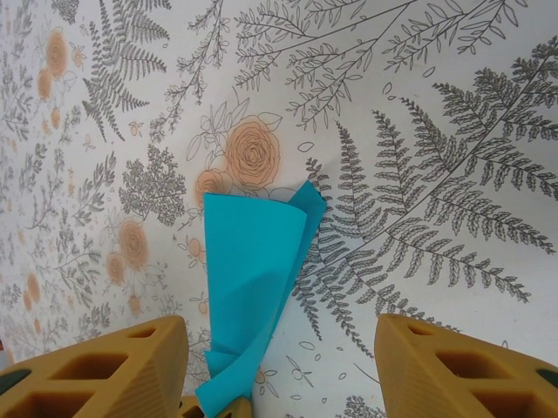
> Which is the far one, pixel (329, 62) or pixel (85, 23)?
Pixel (85, 23).
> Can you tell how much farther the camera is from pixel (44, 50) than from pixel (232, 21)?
Around 0.141 meters.
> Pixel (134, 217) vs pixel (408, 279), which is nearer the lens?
Pixel (408, 279).
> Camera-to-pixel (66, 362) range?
Around 0.068 meters.
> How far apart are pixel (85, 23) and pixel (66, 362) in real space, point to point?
Around 0.302 meters.
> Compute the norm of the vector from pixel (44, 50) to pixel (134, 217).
Around 0.203 meters.
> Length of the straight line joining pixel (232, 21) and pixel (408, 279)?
Around 0.162 meters.
